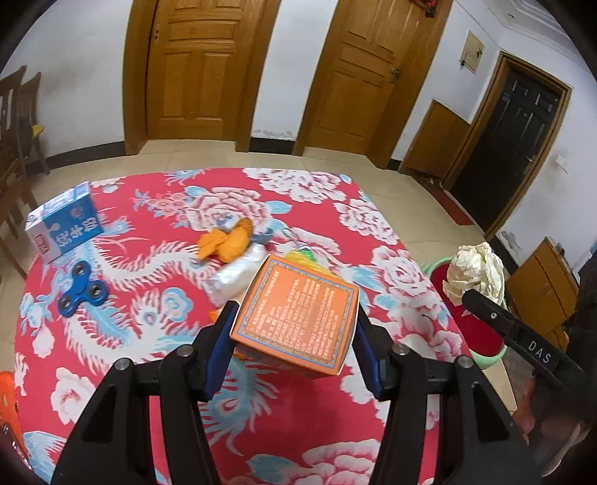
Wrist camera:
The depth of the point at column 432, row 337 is 23 cm.
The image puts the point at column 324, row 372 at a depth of 8 cm.
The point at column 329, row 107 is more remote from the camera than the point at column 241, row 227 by 147 cm.
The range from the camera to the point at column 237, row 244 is 22 cm.
